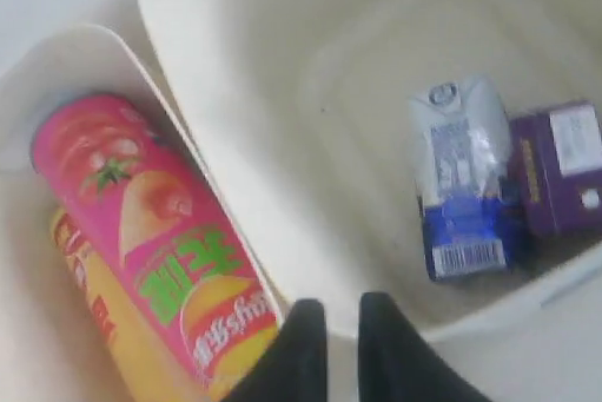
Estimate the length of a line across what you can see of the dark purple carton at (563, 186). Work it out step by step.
True span ≈ 5.2 cm
Edges: (547, 109), (573, 231)
Apparent span = sqrt((573 - 547)^2 + (231 - 109)^2) = 125 px
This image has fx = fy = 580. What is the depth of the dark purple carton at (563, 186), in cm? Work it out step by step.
Depth = focal length * true span / apparent span = 580 * 5.2 / 125 = 24.1 cm
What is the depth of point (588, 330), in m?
0.289
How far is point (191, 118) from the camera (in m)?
0.240
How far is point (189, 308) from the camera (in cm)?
26.1
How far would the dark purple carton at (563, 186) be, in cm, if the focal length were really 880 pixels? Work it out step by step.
Depth = focal length * true span / apparent span = 880 * 5.2 / 125 = 36.6 cm
